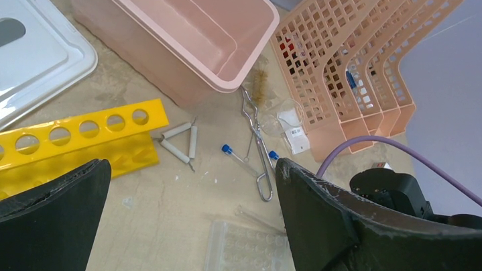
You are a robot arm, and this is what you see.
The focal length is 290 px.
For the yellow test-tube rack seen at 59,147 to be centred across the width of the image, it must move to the right.
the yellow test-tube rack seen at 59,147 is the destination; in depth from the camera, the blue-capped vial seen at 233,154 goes closer
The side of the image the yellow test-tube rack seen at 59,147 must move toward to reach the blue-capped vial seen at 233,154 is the right.
